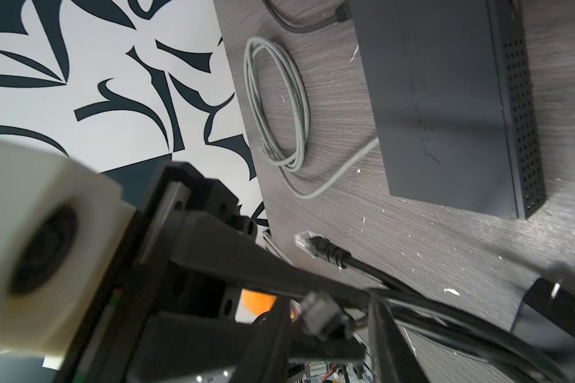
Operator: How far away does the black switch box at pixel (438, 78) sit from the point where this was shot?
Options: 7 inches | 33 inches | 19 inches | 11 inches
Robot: 7 inches
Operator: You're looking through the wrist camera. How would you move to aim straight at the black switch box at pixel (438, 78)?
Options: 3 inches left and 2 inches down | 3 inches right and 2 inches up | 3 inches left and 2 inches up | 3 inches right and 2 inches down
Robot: 3 inches right and 2 inches up
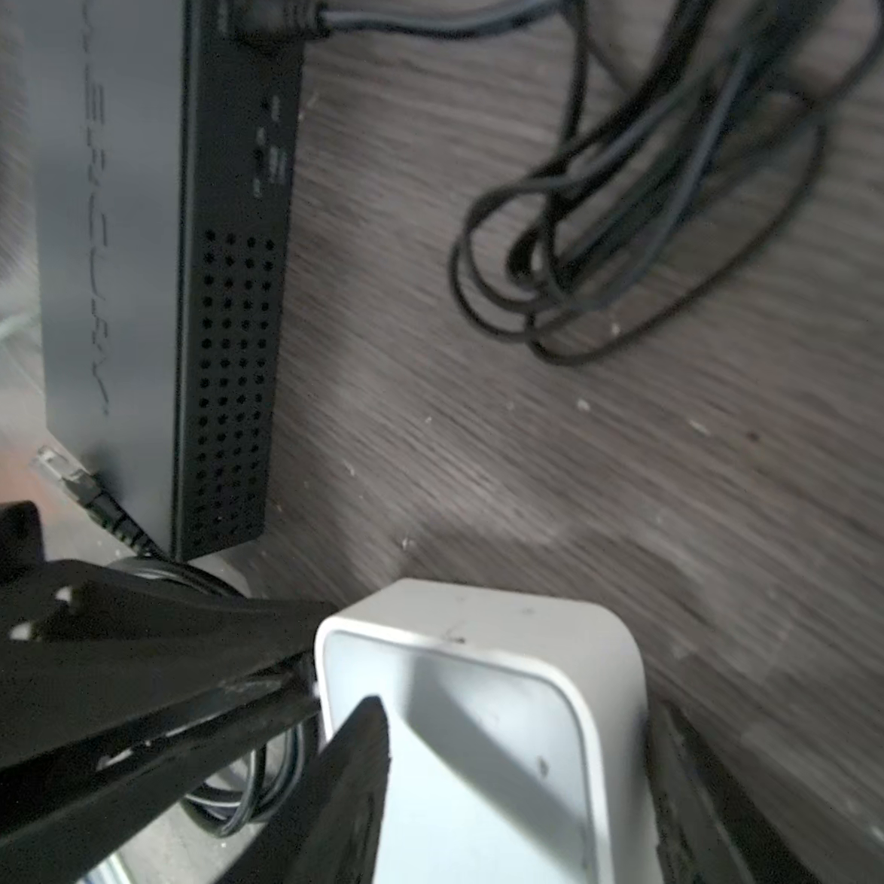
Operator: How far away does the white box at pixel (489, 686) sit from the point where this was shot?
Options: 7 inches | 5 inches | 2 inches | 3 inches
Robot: 3 inches
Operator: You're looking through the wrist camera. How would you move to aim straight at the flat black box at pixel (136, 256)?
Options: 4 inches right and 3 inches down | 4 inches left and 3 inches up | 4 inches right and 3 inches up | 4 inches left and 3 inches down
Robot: 4 inches left and 3 inches up
